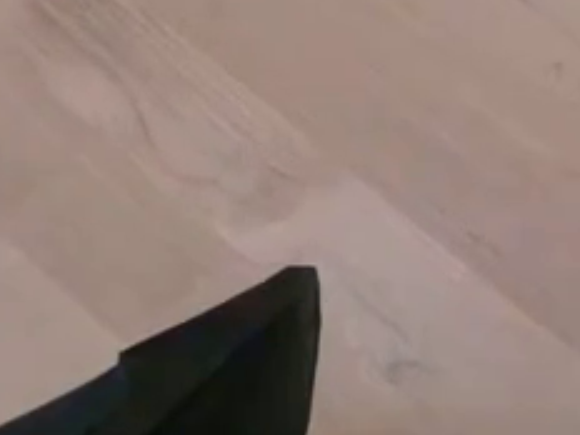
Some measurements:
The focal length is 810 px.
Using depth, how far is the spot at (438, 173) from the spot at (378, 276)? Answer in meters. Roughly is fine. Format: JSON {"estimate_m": 0.04}
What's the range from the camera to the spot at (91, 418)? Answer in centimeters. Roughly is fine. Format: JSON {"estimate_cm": 7}
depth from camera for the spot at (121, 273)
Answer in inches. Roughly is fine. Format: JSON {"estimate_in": 12}
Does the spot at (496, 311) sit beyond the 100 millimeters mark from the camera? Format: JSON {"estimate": true}
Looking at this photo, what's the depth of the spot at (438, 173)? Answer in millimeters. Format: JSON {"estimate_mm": 287}
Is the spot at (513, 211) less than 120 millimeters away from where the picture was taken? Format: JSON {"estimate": false}
